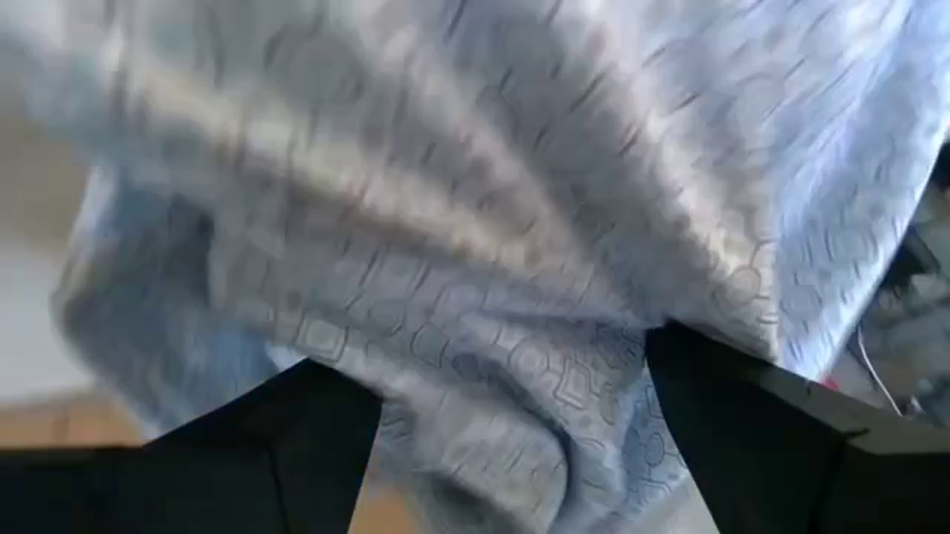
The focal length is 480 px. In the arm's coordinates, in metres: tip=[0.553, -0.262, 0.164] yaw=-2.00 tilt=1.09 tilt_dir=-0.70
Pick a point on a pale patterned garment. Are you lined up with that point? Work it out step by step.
Pale patterned garment: at (518, 370)
Going straight down, the gripper lands at: (523, 348)
Error right in the image ≈ -0.008 m
Error up in the image ≈ -0.013 m
Image right, in the arm's axes = (cos(yaw), sin(yaw)) = (cos(-2.00), sin(-2.00)) = (-0.416, -0.909)
Image up, in the arm's axes = (-sin(yaw), cos(yaw)) = (0.909, -0.416)
Move = error right × image right + error up × image up = -0.008 × (-0.416, -0.909) + (-0.013) × (0.909, -0.416) = (-0.008, 0.013) m
Target = tip + move = (0.553, -0.262) + (-0.008, 0.013) = (0.545, -0.249) m
Length of the move = √((-0.008)² + 0.013²) = 0.015 m
Lined up (within 0.02 m)? 0.015 < 0.02, so yes
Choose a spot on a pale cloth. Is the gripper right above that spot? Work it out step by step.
Pale cloth: at (490, 223)
Going straight down, the gripper lands at: (523, 348)
Error right in the image ≈ -0.025 m
Error up in the image ≈ 0.000 m
Image right, in the arm's axes = (cos(yaw), sin(yaw)) = (cos(-2.00), sin(-2.00)) = (-0.416, -0.909)
Image up, in the arm's axes = (-sin(yaw), cos(yaw)) = (0.909, -0.416)
Move = error right × image right + error up × image up = -0.025 × (-0.416, -0.909) + 0.000 × (0.909, -0.416) = (0.010, 0.023) m
Target = tip + move = (0.553, -0.262) + (0.010, 0.023) = (0.563, -0.239) m
Length of the move = √(0.010² + 0.023²) = 0.025 m
Lined up (within 0.02 m)? 0.025 ≥ 0.02, so no
